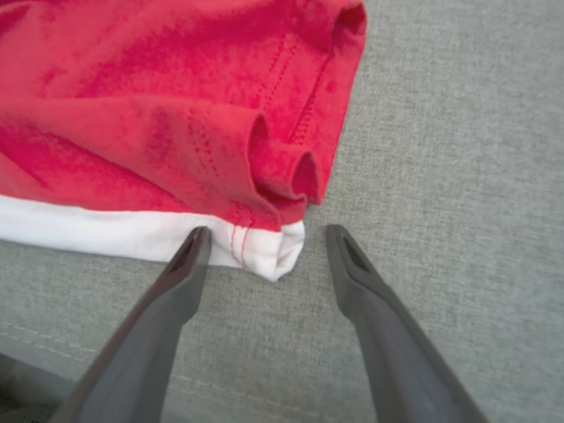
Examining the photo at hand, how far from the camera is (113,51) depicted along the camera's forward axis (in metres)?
0.098

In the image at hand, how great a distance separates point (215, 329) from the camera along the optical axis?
9.7cm

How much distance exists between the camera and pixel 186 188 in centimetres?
9.1

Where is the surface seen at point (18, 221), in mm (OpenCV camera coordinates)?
(-99, 4, 98)

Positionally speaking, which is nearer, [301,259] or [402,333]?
[402,333]

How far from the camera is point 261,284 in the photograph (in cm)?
9.7

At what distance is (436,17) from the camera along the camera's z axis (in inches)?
4.43

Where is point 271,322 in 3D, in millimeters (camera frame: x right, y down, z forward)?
(-4, 37, 96)

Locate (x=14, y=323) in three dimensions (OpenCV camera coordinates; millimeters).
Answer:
(-101, 43, 98)

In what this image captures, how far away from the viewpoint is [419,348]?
0.064 m

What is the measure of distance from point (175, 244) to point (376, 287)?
0.215ft

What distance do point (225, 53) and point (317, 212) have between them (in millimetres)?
67

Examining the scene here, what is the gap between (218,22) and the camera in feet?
0.319

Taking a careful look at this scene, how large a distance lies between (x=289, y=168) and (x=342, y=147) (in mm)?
35

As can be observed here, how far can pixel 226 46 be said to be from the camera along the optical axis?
10.2cm

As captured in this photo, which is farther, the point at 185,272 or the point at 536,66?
the point at 536,66

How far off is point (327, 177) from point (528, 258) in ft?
0.226

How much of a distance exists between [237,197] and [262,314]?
0.041m

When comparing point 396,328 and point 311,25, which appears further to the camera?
point 311,25

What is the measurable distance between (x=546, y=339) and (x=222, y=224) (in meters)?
0.109

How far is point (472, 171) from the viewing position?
101 millimetres
